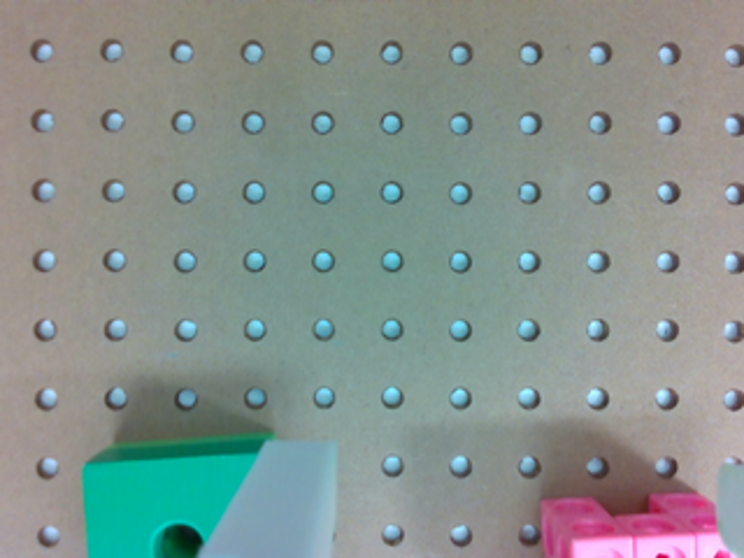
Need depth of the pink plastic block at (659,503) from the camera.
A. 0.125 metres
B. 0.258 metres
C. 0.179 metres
B. 0.258 metres
